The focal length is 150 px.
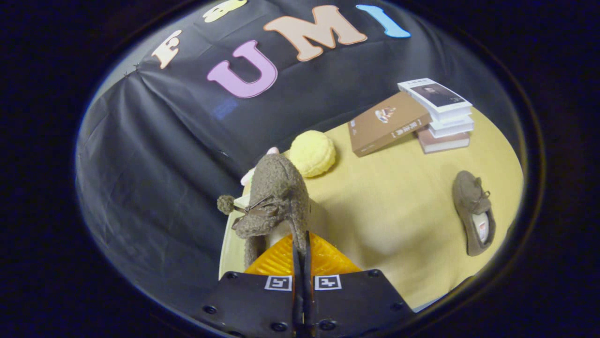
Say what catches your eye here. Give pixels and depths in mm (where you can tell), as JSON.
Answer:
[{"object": "yellow ball", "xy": [311, 152], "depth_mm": 444}, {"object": "fuzzy brown shoe", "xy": [274, 201]}, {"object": "yellow table", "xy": [398, 207], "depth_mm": 310}]

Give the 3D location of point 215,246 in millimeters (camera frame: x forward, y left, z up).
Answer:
(690, 511, -474)

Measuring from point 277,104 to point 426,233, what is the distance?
77.8cm

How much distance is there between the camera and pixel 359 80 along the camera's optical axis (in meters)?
0.53

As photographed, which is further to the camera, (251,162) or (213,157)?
(251,162)

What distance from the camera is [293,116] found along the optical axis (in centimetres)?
70.0

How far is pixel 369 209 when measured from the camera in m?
0.35

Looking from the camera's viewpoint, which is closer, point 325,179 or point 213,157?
point 325,179

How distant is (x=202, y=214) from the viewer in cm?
68.3

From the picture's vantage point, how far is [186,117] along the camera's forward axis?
593mm

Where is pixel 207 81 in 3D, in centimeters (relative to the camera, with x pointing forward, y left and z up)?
(50.0, 47.0, 52.0)

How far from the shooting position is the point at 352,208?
1.240ft

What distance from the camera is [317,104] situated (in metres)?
0.65

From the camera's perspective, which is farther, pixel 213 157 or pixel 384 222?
pixel 213 157

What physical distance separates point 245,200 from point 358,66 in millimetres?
726

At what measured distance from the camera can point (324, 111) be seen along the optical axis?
0.68 metres

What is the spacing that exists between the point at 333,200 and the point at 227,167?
71.5 cm

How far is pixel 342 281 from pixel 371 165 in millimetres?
407
